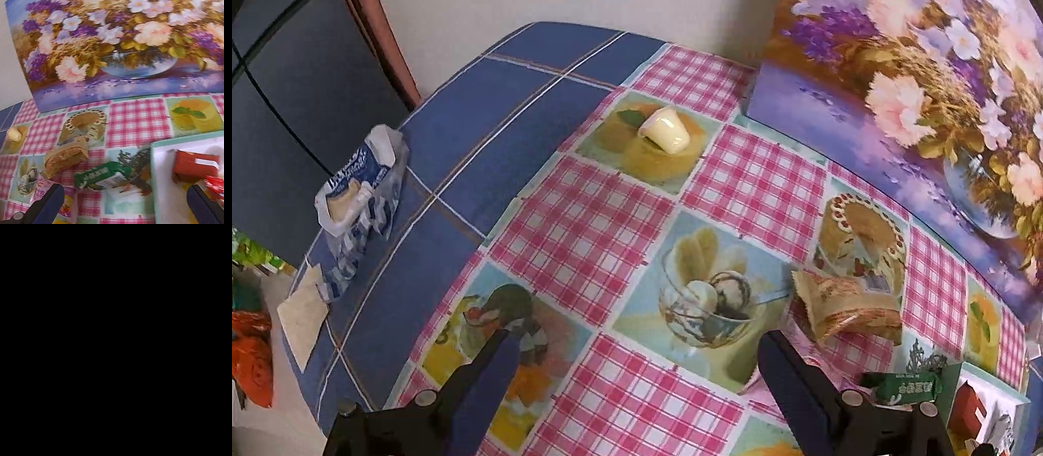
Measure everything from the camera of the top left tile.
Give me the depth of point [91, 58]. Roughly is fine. The camera is 32 centimetres from point [91, 58].
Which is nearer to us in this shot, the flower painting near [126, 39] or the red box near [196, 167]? the red box
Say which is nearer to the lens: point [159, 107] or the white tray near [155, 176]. The white tray near [155, 176].
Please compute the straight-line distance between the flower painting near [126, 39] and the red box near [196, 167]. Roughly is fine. Estimated: 27 centimetres.
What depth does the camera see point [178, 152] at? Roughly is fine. 20 centimetres.
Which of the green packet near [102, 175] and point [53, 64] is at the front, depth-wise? Should be the green packet near [102, 175].
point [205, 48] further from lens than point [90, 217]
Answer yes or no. yes
